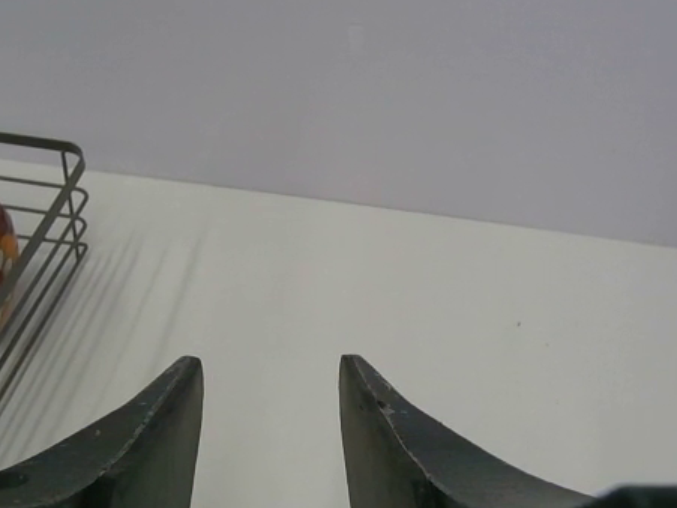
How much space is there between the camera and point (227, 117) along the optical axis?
531 mm

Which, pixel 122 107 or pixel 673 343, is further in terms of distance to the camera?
pixel 122 107

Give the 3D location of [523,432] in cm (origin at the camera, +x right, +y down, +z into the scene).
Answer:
(12.9, 12.6, 41.9)

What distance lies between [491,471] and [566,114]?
1.527 ft

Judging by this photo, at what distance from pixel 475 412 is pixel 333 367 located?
0.350 ft

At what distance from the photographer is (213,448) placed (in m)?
0.388

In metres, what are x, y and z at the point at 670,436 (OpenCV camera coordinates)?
(0.234, 0.129, 0.427)

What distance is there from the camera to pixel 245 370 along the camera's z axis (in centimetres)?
43.5

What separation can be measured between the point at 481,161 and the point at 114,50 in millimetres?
330

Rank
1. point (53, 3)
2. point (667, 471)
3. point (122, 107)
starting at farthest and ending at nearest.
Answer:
1. point (122, 107)
2. point (53, 3)
3. point (667, 471)

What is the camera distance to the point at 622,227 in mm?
563

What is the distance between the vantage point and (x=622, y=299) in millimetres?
518

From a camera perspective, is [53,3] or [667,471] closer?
[667,471]

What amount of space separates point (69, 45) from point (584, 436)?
51.4 centimetres

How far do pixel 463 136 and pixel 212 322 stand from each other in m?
0.263

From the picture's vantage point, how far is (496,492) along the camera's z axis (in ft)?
0.231

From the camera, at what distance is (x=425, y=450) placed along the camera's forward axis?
3.48 inches

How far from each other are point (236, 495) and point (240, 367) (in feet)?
0.324

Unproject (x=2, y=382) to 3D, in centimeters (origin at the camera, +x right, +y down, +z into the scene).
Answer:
(-24.8, 9.4, 40.6)

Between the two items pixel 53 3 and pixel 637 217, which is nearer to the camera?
pixel 53 3

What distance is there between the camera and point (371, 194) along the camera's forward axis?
57.1cm

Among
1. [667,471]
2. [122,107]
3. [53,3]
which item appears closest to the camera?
[667,471]

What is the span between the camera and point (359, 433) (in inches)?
4.49
